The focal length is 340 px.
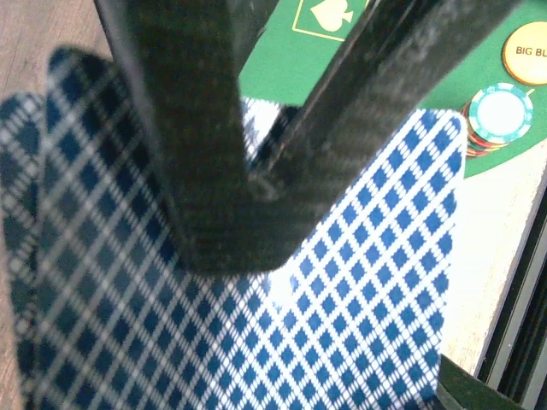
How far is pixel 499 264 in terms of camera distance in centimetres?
25.7

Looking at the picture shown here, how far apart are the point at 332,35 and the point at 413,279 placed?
0.279 metres

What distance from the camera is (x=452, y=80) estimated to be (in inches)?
10.48

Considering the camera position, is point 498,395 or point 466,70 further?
point 466,70

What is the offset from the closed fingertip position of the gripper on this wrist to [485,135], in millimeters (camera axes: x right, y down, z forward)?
(135, -82, 120)

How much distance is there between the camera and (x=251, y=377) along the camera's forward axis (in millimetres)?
47

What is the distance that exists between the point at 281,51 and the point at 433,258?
0.904ft

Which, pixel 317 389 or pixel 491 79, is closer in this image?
pixel 317 389

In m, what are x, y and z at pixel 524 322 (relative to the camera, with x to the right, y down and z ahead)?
(0.195, 0.090, 0.260)

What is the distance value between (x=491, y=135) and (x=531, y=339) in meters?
0.165

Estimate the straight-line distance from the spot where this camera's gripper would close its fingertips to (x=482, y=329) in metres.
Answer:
0.234

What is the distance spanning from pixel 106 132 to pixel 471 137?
0.243 m

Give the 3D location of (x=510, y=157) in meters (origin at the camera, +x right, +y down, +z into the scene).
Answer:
(0.182, -0.039, 0.258)

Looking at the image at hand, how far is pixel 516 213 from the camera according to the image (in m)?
0.258

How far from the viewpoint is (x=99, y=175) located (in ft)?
0.119

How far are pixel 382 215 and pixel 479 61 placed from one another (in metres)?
0.288

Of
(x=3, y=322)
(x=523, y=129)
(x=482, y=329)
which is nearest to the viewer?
(x=523, y=129)

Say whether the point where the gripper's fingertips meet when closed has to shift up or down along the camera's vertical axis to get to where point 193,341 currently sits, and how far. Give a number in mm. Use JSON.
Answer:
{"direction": "up", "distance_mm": 17}

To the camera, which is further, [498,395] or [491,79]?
[491,79]

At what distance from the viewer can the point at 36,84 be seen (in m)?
0.315

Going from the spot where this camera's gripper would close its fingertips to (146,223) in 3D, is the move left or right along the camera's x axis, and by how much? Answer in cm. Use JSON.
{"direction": "left", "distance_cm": 1.7}

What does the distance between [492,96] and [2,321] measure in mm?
442

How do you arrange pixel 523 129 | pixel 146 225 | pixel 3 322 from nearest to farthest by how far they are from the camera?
1. pixel 146 225
2. pixel 523 129
3. pixel 3 322

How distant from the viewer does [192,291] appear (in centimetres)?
4.3

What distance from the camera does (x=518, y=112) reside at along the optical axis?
0.213m

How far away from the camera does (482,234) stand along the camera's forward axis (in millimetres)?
260

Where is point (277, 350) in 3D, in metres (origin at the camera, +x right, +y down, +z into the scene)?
(0.000, 0.020, 0.047)
